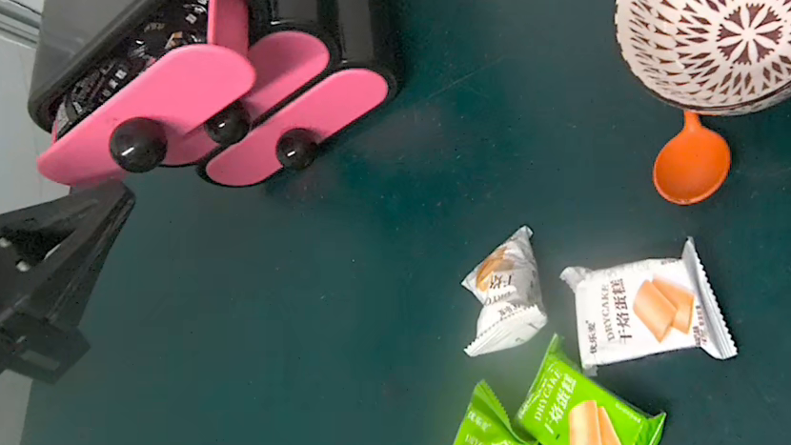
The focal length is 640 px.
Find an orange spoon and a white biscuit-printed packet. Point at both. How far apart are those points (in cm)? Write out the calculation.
Orange spoon: pixel (692, 166), depth: about 35.1 cm
White biscuit-printed packet: pixel (647, 309), depth: about 33.3 cm
Gap across the image: about 7.4 cm
Depth gap = 35.1 - 33.3 = 1.8 cm
Total distance = sqrt(gap across the image^2 + depth gap^2) = sqrt(7.4^2 + 1.8^2) = 7.6 cm
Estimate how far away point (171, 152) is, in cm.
45.2
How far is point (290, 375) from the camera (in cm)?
46.4
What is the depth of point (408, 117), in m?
0.48
